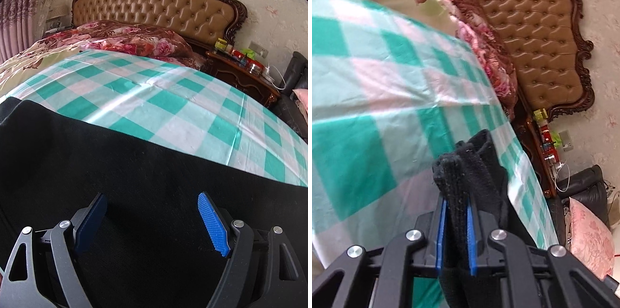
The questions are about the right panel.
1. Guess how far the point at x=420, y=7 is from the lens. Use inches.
roughly 13.8 in
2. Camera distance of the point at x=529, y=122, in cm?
roughly 113.3 cm
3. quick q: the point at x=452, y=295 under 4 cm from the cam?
no
